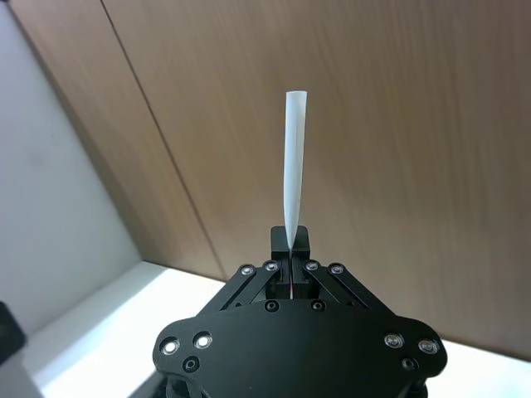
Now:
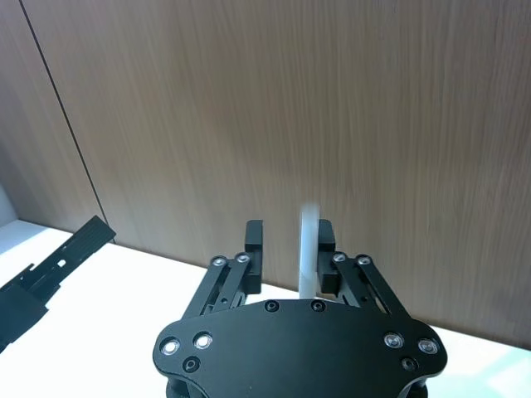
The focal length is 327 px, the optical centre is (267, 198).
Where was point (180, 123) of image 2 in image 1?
[282, 167]
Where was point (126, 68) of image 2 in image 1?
[226, 123]
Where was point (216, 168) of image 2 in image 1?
[324, 207]
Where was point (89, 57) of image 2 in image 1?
[192, 118]
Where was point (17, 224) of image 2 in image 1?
[143, 265]
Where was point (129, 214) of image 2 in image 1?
[239, 254]
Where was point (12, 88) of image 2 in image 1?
[131, 152]
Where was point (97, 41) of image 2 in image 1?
[198, 103]
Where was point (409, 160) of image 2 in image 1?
out of view
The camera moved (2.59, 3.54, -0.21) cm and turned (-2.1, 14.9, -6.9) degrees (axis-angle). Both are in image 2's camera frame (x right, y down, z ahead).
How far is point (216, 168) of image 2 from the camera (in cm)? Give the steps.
Same point in image 1: (324, 207)
Lens distortion: small
Corrected for the turn = (324, 207) rotated by (2.1, -14.9, 6.9) degrees = (238, 197)
Shift in y = 197 - 168 = 29 px
Pixels from centre = 197 - 198 = -1 px
Depth = (focal length * move down - pixels from centre * move ahead) / shift = (327 * 3.54 - (-1) * (-0.21)) / 29 = (1157.58 - 0.21) / 29 = 1157.37 / 29 = 39.9 cm
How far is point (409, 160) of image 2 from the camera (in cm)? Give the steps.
Same point in image 1: out of view, so can't triangulate
Estimated depth ~ 28.7 cm
